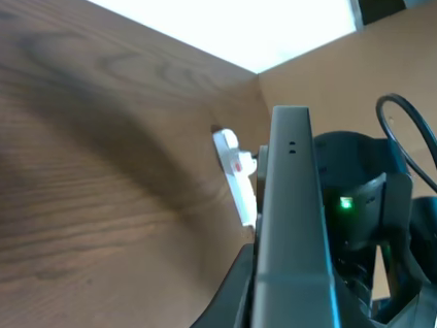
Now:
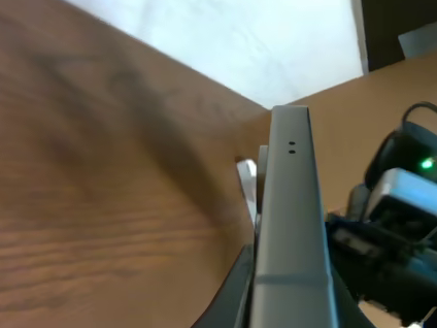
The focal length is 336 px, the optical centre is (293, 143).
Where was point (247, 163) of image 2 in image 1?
[225, 133]
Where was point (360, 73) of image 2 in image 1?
[353, 28]
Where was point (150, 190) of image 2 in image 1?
[96, 173]
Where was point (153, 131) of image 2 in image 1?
[99, 104]
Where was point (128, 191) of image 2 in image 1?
[63, 176]
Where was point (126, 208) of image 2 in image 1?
[60, 197]
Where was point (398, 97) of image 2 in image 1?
[396, 53]
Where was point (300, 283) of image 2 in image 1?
on the gripper
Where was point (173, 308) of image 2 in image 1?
[130, 305]
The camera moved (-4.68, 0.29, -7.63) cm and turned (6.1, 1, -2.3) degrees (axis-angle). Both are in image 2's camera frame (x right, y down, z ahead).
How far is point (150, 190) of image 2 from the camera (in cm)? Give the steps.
In image 1: (96, 173)
Lens distortion: small
With the camera's turn undone = (96, 173) rotated by (-6.1, -1, 2.3) degrees = (83, 202)
Shift in x = 83 − 150 = -67 px
Pixels from centre = 83 − 293 = -210 px
Depth = (focal length × move right − pixels from centre × move ahead) ÷ shift = (336 × (-4.68) − (-210) × (-7.63)) ÷ (-67) = (-1572.48 − 1602.3) ÷ (-67) = -3174.78 ÷ (-67) = 47.4 cm
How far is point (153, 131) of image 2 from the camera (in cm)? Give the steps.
In image 1: (99, 104)
Lens distortion: small
With the camera's turn undone = (99, 104) rotated by (-6.1, -1, 2.3) degrees = (94, 132)
Shift in x = 94 − 153 = -59 px
Pixels from centre = 94 − 293 = -199 px
Depth = (focal length × move right − pixels from centre × move ahead) ÷ shift = (336 × (-4.68) − (-199) × (-7.63)) ÷ (-59) = (-1572.48 − 1518.37) ÷ (-59) = -3090.85 ÷ (-59) = 52.4 cm
